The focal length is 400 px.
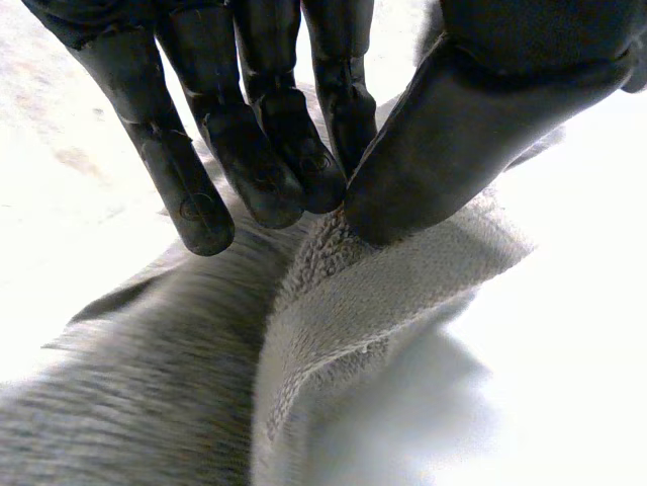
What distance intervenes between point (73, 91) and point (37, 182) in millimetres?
144

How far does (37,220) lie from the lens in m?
0.57

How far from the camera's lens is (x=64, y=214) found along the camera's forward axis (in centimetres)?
59.5

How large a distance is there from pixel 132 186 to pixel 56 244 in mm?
143

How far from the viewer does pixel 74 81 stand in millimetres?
581

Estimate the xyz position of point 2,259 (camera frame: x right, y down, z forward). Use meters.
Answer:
(-0.454, 0.019, 0.554)

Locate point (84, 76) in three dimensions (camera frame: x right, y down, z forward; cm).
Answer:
(-35.9, -25.4, 58.8)

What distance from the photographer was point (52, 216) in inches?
23.04

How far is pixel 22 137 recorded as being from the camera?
0.55 meters

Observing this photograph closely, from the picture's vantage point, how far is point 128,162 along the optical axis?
0.64 meters

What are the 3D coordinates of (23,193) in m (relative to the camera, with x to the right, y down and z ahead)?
(-0.429, -0.075, 0.561)

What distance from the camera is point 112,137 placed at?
0.62 meters

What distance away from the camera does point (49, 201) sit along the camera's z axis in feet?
1.91

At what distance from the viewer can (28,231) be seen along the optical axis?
0.57 m
